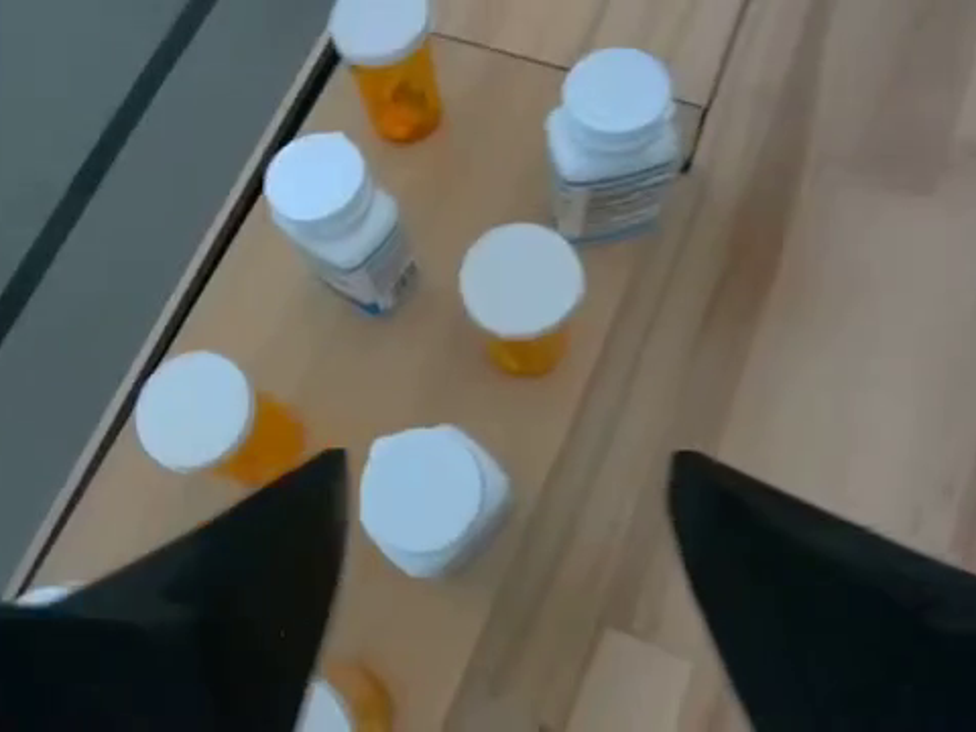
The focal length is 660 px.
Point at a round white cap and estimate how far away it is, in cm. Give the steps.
Pixel: (423, 480)
Endpoints: (421, 428), (421, 552)
Apparent size = 552 - 428 = 124 px
True size: about 3.8 cm
Depth = focal length * true size / apparent size = 660 * 3.8 / 124 = 20.2 cm
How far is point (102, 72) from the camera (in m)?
1.417
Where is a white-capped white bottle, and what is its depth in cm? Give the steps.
Pixel: (613, 133)
Endpoints: (550, 150), (675, 138)
Apparent size = sqrt((675 - 550)^2 + (150 - 138)^2) = 126 px
True size: about 4.9 cm
Depth = focal length * true size / apparent size = 660 * 4.9 / 126 = 25.7 cm
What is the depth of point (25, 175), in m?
1.372
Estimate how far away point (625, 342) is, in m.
0.343
